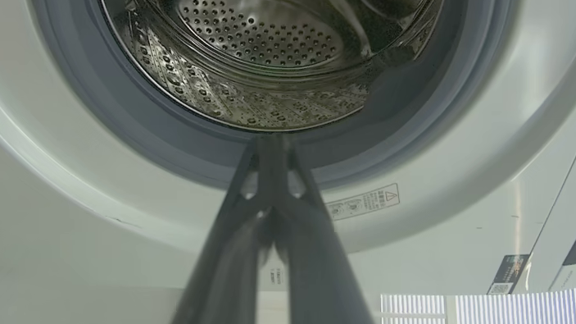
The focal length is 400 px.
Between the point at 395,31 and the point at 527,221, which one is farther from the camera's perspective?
the point at 395,31

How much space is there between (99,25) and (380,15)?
17.95 inches

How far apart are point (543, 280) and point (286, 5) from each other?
523 millimetres

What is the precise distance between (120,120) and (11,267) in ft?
0.858

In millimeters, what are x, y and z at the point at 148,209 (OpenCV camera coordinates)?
(-141, 48, 413)

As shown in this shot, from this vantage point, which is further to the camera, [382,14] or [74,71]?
[382,14]

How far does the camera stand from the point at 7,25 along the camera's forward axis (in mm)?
298

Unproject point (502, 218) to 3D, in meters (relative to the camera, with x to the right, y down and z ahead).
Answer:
(0.193, 0.051, 0.373)

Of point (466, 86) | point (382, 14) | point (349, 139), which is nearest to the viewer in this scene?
point (466, 86)

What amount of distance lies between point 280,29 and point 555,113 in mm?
483

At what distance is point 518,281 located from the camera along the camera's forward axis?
429 millimetres

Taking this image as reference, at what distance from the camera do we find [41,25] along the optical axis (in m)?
0.297

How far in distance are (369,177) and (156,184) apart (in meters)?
0.203

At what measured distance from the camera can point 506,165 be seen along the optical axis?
0.343 meters

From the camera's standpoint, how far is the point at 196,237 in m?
0.425

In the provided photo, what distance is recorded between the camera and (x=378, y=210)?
400mm

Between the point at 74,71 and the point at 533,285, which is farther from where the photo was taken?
the point at 533,285

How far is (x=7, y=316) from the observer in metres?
0.676

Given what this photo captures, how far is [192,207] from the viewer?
16.19 inches

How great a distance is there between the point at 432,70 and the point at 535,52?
7.2 centimetres

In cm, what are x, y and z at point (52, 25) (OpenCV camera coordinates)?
(-18.2, -10.5, 29.7)

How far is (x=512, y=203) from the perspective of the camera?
36.1cm

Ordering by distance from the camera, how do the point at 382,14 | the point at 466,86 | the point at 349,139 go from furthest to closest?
1. the point at 382,14
2. the point at 349,139
3. the point at 466,86
